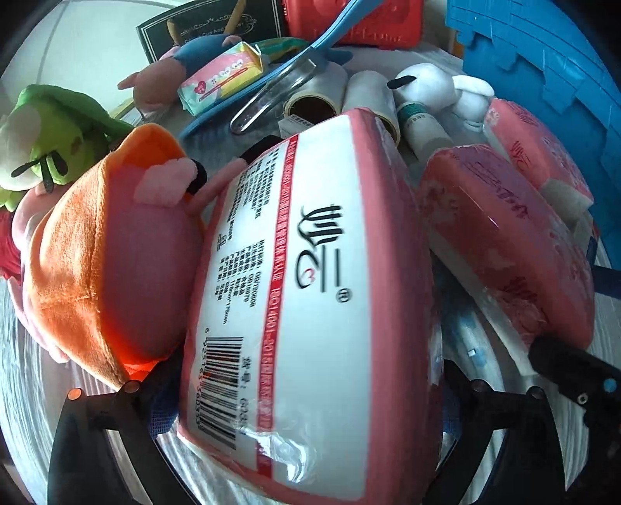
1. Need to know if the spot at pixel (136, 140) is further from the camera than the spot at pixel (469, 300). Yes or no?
No.
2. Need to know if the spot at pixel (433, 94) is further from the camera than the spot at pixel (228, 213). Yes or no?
Yes.
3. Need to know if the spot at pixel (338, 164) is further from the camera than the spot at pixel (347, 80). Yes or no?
No.
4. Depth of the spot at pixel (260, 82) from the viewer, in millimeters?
Close to 175 mm.
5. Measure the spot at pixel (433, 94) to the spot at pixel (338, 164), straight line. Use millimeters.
Roughly 199 mm.
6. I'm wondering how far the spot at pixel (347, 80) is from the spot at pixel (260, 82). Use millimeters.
About 86 mm.
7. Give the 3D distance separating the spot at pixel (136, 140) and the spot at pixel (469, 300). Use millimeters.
About 195 mm, straight-line.
